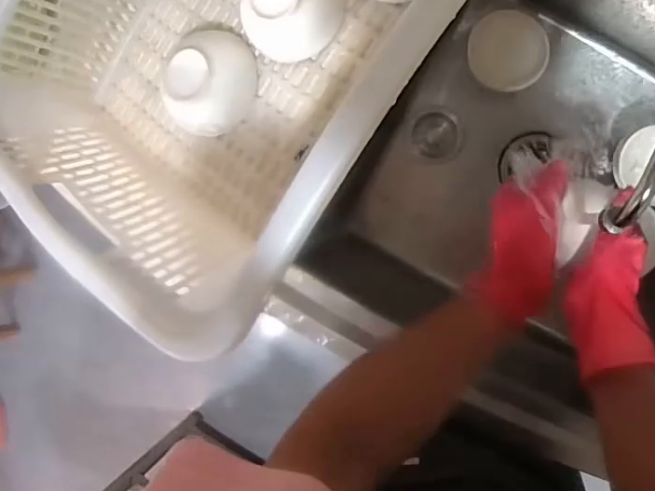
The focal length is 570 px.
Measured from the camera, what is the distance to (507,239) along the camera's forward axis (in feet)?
1.747

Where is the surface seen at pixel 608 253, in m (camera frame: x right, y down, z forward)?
(0.245, 0.011, 0.461)

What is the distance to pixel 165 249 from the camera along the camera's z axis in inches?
21.32

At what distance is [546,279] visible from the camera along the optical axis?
50.6 cm

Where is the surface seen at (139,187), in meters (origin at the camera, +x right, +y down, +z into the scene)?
(-0.211, -0.054, 0.606)

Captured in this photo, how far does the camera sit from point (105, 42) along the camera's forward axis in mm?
650

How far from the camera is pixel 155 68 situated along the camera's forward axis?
62.4 cm

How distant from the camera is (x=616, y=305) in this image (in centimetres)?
43.5

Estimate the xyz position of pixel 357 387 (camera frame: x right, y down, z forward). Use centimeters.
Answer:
(1.7, 10.0, 40.3)

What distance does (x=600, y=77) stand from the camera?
0.738 metres

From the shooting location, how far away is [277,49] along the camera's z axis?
0.557m

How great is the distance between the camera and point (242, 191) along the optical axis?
0.620m
